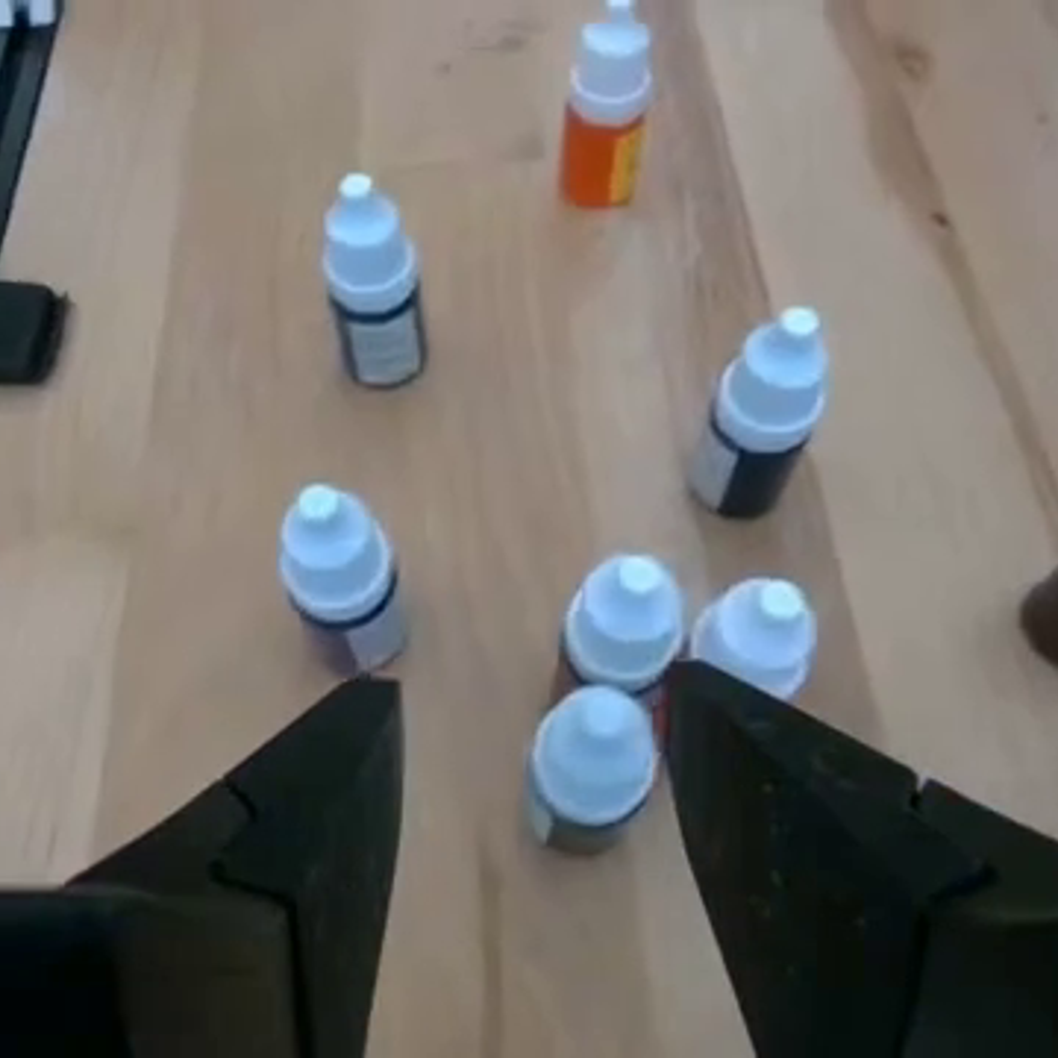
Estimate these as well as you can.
1. To centre the small white-capped bottle at (771, 395) in the photo, should the small white-capped bottle at (771, 395) be slid left or right, as seen from the camera?
Left
2. If the camera turned away from the small white-capped bottle at (771, 395) by mistake, from which edge of the view would the small white-capped bottle at (771, 395) leave, right or left?
Right
